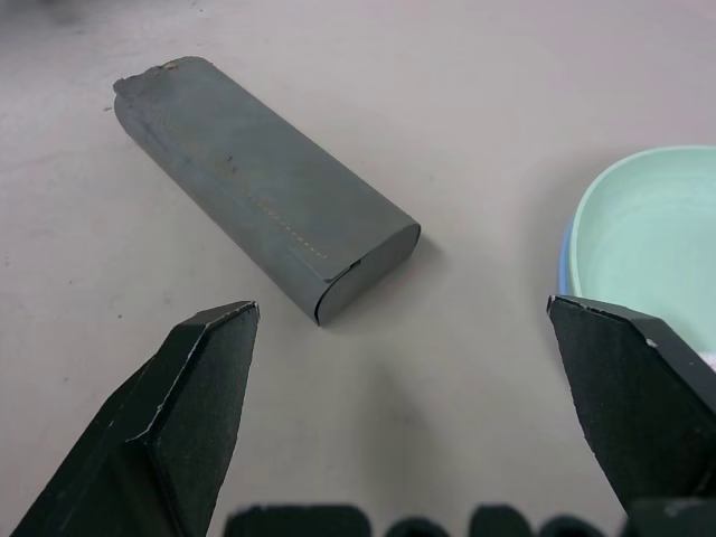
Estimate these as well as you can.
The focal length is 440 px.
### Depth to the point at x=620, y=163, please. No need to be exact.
Around 16 cm.

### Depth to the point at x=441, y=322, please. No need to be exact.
Around 15 cm.

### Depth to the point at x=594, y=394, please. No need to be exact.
Around 8 cm.

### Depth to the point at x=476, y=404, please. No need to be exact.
Around 13 cm.

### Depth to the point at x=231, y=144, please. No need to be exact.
Around 16 cm.

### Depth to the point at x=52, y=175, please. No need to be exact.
Around 17 cm.

